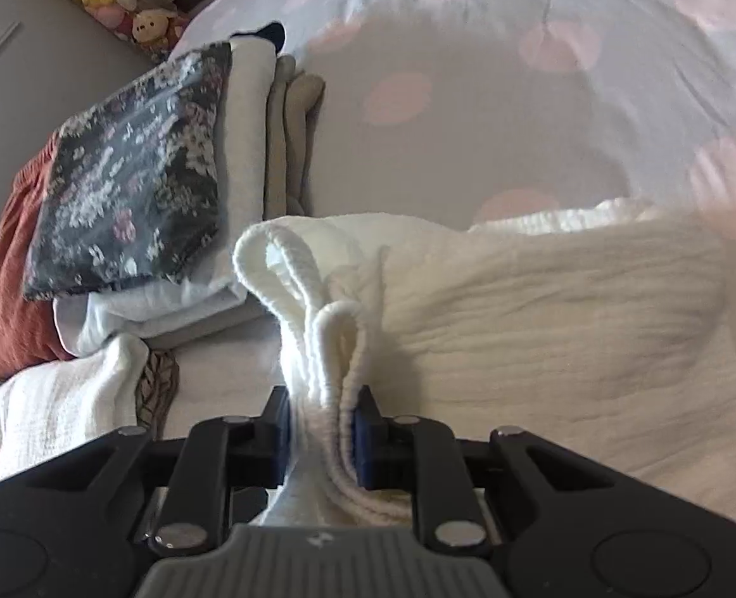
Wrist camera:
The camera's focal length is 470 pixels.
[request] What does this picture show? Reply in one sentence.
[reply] A black gripper is pinching a white cloth on a bed, with a stack of folded fabric items nearby.
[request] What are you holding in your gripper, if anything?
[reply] A folded edge of white fabric
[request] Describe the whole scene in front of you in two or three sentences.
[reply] My gripper is at the bottom of the view, pinching a folded edge of crinkled white fabric that lies on a pale bedspread with pink dots. To the left is a stack of folded cloth items, including a dark floral one, along with a rust-red piece and another white piece. Part of something colourful with cartoon-like figures shows at the top left.
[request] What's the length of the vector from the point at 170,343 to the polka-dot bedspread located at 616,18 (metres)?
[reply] 0.468 metres
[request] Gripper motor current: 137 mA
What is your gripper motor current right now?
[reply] My gripper motor current is 137 mA.
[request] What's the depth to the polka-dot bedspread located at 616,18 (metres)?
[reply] 0.295 metres
